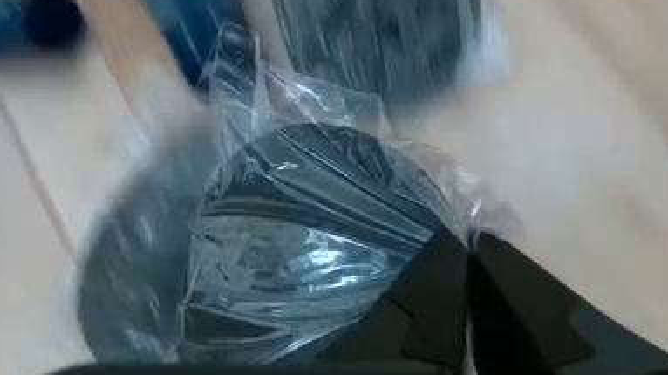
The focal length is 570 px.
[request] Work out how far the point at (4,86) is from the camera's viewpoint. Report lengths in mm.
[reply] 253
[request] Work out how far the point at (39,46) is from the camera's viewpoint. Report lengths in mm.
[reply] 227
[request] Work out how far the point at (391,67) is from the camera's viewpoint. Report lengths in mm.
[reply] 199
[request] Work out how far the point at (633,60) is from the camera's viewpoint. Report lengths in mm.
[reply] 184
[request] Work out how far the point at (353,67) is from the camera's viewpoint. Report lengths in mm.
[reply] 203
